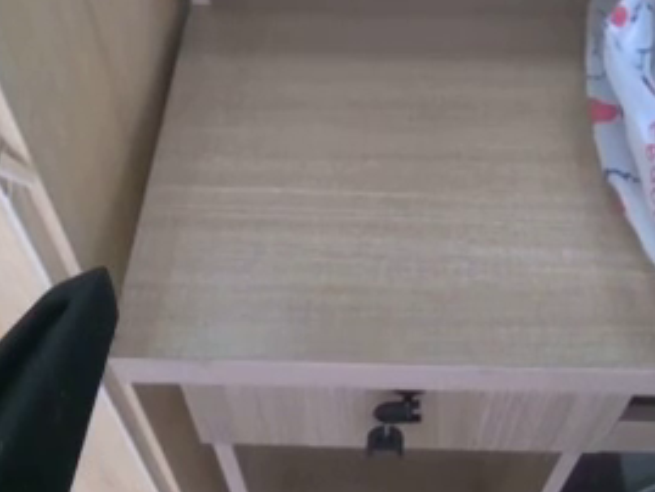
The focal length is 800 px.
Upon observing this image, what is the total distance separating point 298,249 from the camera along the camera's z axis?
0.52m

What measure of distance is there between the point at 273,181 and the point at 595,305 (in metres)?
0.22

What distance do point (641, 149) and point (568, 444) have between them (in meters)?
0.22

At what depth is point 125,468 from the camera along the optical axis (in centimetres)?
69.8

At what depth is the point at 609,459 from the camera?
117.5cm

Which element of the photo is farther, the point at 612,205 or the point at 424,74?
the point at 424,74

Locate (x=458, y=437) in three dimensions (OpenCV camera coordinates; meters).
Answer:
(0.091, 0.134, 0.553)

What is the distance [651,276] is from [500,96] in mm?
182

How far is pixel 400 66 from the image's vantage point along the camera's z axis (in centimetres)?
62.7

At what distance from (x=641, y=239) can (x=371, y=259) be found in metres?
0.16

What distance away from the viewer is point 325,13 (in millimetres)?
669

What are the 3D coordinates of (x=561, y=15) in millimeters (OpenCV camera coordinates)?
(188, -183, 667)

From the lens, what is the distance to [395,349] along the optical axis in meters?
0.47

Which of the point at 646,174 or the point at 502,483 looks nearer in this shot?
the point at 646,174

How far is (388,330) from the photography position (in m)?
0.48

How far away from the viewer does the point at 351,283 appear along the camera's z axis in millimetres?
498

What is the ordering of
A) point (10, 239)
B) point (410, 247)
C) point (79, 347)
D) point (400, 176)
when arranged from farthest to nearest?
point (400, 176) → point (410, 247) → point (10, 239) → point (79, 347)

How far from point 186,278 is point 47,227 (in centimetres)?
8.5

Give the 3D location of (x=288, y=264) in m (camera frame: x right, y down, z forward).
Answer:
(-0.024, 0.013, 0.508)

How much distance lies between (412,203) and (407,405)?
133 mm

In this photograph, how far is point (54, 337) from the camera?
0.11m

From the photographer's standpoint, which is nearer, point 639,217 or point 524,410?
point 639,217

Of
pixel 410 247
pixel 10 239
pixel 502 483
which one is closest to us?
pixel 10 239
